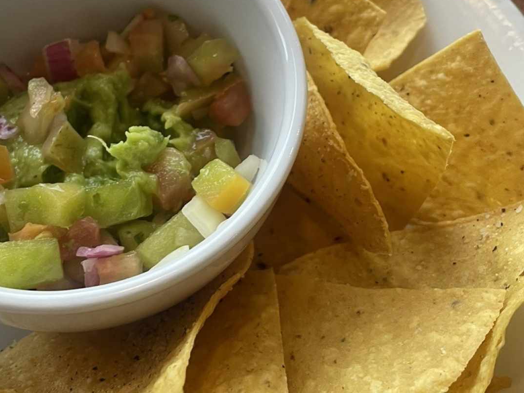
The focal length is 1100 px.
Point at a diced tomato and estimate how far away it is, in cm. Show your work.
Pixel: (172, 179)
Edge pixels: (169, 147), (175, 211)
Apparent size = sqrt((175 - 169)^2 + (211 - 147)^2) = 64 px
Physical size: about 1.5 cm
Depth = focal length * physical size / apparent size = 1100 * 1.5 / 64 = 25.8 cm
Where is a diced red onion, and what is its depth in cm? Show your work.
Pixel: (99, 251)
Edge pixels: (76, 253), (123, 249)
Apparent size = sqrt((123 - 76)^2 + (253 - 249)^2) = 47 px
Physical size: about 1.1 cm
Depth = focal length * physical size / apparent size = 1100 * 1.1 / 47 = 25.7 cm
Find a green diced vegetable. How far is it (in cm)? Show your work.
Pixel: (46, 205)
Edge pixels: (6, 209), (84, 200)
Apparent size = sqrt((84 - 6)^2 + (209 - 200)^2) = 79 px
Physical size: about 1.8 cm
Depth = focal length * physical size / apparent size = 1100 * 1.8 / 79 = 25.1 cm
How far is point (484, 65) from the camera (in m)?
0.28
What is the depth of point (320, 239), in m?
0.28
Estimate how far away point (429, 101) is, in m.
0.28
